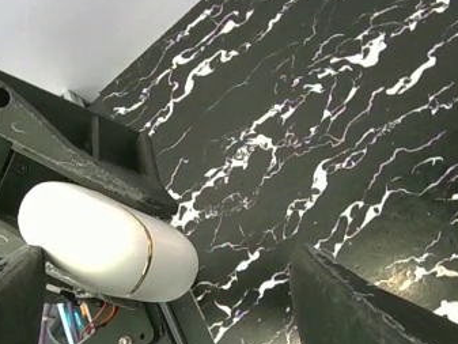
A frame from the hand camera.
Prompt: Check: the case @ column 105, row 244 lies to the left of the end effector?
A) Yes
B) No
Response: A) Yes

